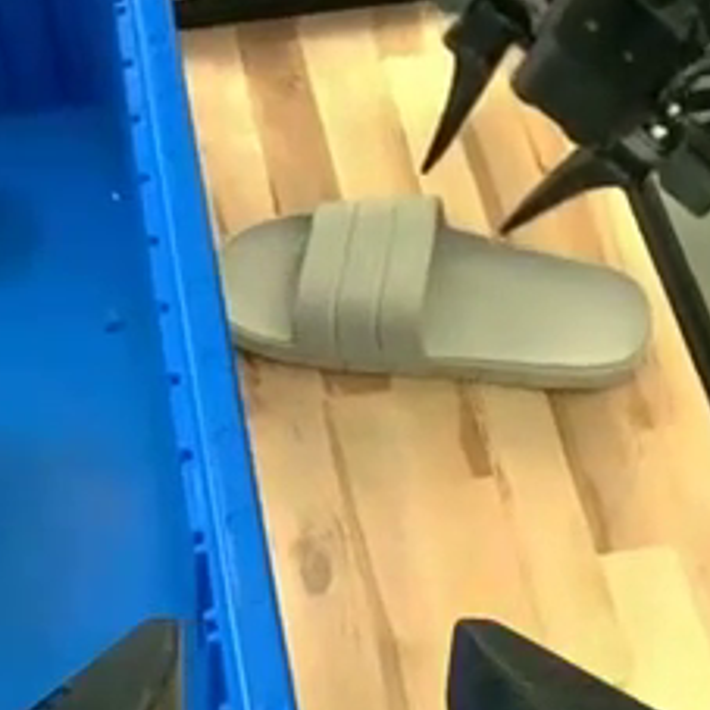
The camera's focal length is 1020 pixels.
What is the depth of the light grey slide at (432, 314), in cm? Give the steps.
Real size: about 9.3 cm
Edge pixels: (428, 375), (441, 212)
Size in the image = sqrt((441 - 428)^2 + (375 - 212)^2) = 164 px
Depth = focal length * real size / size in the image = 1020 * 9.3 / 164 = 57.8 cm
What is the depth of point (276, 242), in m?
0.596
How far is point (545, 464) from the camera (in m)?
0.577
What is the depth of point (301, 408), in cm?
58.9
